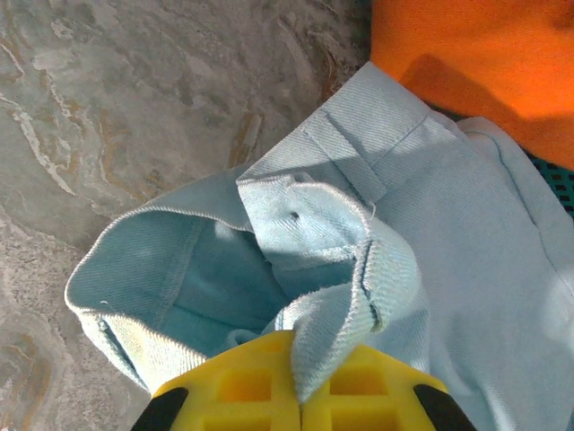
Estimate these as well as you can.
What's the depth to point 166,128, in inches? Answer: approx. 7.3 inches
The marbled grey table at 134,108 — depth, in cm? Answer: approx. 17.8 centimeters
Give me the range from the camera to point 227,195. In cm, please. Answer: approx. 15.8 centimeters
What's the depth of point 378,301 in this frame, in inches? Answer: approx. 3.2 inches
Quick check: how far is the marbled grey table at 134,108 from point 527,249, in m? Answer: approx. 0.255 meters
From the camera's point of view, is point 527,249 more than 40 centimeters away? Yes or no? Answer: no
